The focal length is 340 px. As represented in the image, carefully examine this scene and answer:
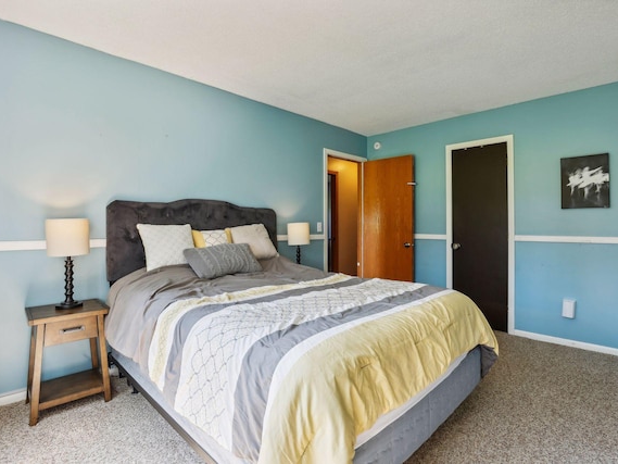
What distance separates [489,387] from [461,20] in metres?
2.52

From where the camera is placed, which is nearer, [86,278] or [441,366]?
[441,366]

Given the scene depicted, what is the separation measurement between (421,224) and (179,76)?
10.8 feet

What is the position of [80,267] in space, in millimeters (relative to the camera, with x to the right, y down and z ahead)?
(-1687, 266, 2472)

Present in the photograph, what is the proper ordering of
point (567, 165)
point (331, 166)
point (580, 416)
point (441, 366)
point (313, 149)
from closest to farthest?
point (441, 366) < point (580, 416) < point (567, 165) < point (313, 149) < point (331, 166)

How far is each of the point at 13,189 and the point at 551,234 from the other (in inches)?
182

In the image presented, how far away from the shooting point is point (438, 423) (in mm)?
1748

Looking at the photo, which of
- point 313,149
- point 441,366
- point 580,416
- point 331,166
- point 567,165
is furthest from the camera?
point 331,166

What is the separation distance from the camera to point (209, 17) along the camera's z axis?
2120 millimetres

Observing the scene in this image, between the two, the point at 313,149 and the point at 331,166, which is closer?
the point at 313,149

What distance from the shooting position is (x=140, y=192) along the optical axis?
2.78 meters

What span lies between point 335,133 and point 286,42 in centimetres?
214

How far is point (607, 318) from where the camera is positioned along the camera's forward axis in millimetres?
3150

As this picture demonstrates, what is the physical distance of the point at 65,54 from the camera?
240 cm

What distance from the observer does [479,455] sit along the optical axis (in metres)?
1.71

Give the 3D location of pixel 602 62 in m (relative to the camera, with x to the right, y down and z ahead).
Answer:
(2.38, -1.37, 2.73)

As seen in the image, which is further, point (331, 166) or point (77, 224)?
point (331, 166)

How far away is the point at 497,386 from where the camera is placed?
245 cm

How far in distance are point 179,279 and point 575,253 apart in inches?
144

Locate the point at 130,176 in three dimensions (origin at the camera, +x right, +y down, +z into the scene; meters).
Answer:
(-1.45, -0.45, 2.72)

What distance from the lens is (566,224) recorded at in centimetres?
336

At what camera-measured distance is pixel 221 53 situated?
2567 millimetres

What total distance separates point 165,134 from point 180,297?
5.41 ft
